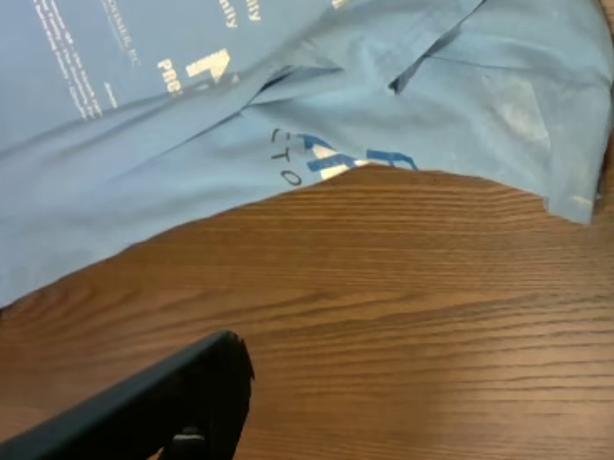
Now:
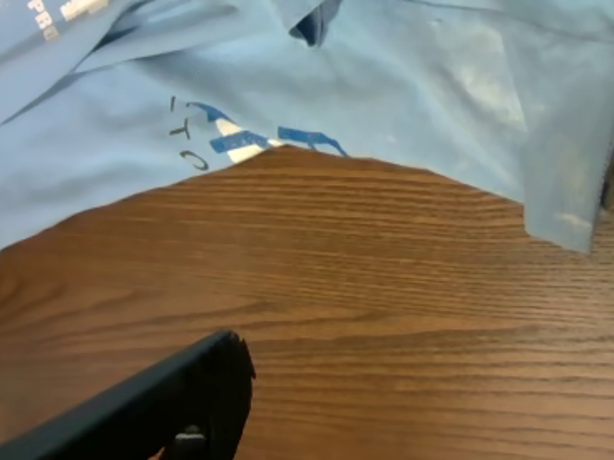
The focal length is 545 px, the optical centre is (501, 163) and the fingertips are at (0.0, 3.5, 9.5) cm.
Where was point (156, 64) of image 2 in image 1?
[271, 108]
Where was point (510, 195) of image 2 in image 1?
[535, 189]
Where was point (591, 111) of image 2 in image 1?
[590, 129]
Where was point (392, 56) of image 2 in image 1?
[453, 99]
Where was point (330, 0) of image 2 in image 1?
[414, 64]
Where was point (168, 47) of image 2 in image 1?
[280, 96]
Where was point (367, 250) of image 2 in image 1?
[410, 244]
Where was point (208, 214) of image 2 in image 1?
[281, 223]
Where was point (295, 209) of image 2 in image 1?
[355, 216]
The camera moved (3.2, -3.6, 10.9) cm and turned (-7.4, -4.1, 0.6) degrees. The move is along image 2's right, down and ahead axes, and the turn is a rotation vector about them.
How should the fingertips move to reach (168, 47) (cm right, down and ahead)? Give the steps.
In image 1: (280, 96)
Lens distortion: small
Without the rotation = (280, 96) rotated by (7.4, 4.1, -0.6) degrees = (319, 28)
Parallax in x = 319 - 168 = 151 px
Pixels from centre = 319 - 501 = -182 px
Depth = (focal length · move right - pixels from centre · move ahead) / parallax = (545 · 3.2 - (-182) · 10.9) / 151 = (1744 - (-1983.8)) / 151 = 3727.8 / 151 = 24.7 cm
Right of the camera ≈ -15.3 cm
Down from the camera ≈ -5.3 cm
From the fingertips = (right, down, depth) - fingertips = (-15.3, -5.3, 24.7) - (0.0, 3.5, 9.5) = (-15.3, -8.8, 15.2) cm
If I closed now, would that point be between the fingertips? no
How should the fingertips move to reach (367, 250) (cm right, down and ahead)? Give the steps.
In image 1: (410, 244)
Lens distortion: small
Without the rotation = (410, 244) rotated by (7.4, 4.1, -0.6) degrees = (451, 173)
Parallax in x = 451 - 367 = 84 px
Pixels from centre = 451 - 501 = -50 px
Depth = (focal length · move right - pixels from centre · move ahead) / parallax = (545 · 3.2 - (-50) · 10.9) / 84 = (1744 - (-545)) / 84 = 2289 / 84 = 27.2 cm
Right of the camera = (x - centre x) · depth / focal length = (367 - 501) · 27.2 / 545 = -6.7 cm
Down from the camera = (y - centre y) · depth / focal length = (250 - 163) · 27.2 / 545 = 4.3 cm
From the fingertips = (right, down, depth) - fingertips = (-6.7, 4.3, 27.2) - (0.0, 3.5, 9.5) = (-6.7, 0.8, 17.7) cm
If I closed now, would that point be between the fingertips? no
